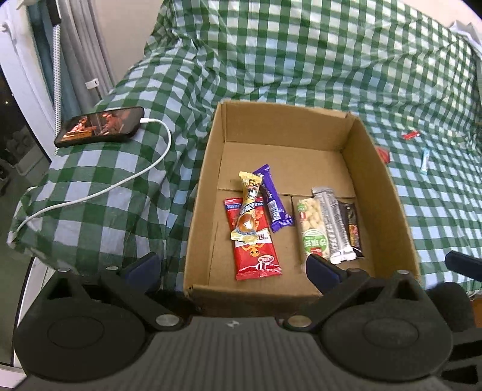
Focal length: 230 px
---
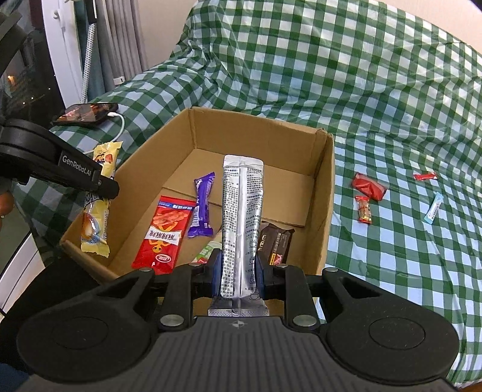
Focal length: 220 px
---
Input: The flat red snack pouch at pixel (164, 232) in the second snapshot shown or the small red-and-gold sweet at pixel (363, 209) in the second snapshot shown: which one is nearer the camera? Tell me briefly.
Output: Looks like the flat red snack pouch.
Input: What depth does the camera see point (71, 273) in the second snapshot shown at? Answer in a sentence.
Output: The depth is 28.7 cm.
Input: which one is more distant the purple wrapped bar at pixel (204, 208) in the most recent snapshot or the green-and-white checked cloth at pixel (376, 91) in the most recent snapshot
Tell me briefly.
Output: Probably the green-and-white checked cloth.
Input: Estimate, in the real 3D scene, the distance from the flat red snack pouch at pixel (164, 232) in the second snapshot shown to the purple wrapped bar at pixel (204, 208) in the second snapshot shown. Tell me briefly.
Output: approx 7.0 cm
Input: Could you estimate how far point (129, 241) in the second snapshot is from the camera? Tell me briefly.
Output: 32.0 cm.
